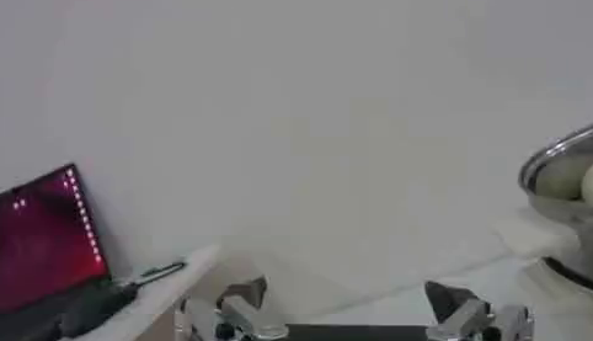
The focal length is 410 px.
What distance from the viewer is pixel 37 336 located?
605 mm

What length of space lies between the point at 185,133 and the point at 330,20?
1.145 feet

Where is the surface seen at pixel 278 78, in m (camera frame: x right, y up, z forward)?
(-0.030, 0.165, 0.741)

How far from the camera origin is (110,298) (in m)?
0.621

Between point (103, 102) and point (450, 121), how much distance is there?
673 mm

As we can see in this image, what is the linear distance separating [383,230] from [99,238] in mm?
594

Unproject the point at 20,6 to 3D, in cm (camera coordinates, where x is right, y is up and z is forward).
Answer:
(-54.9, 32.6, 86.4)

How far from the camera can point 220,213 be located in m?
0.819

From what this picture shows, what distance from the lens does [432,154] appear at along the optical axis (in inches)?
27.04

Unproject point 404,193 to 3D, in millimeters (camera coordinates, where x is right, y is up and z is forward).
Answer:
(193, -42, 712)

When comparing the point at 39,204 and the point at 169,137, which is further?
the point at 39,204

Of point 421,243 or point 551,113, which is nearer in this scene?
point 551,113

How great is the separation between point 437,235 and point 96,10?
2.534 ft

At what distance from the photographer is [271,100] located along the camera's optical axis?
75.2 cm

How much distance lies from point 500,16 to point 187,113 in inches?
22.56

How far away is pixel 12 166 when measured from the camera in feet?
3.077

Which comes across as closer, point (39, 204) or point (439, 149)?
point (439, 149)

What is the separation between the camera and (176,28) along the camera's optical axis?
2.560 ft

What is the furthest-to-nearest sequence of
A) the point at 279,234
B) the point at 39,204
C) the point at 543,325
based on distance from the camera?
the point at 39,204
the point at 279,234
the point at 543,325

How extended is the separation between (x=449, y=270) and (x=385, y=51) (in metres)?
0.403

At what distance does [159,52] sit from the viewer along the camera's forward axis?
0.798m

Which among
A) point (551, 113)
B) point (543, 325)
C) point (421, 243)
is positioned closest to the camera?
point (543, 325)

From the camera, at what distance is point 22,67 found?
0.888 metres
